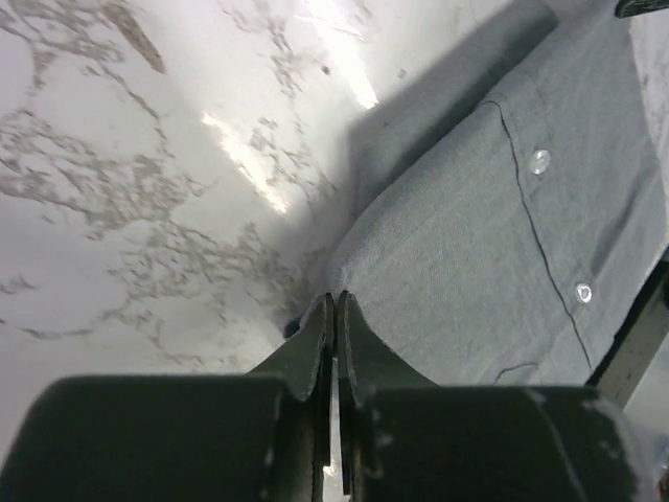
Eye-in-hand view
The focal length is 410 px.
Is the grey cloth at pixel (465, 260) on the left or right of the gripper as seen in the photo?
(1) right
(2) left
(1)
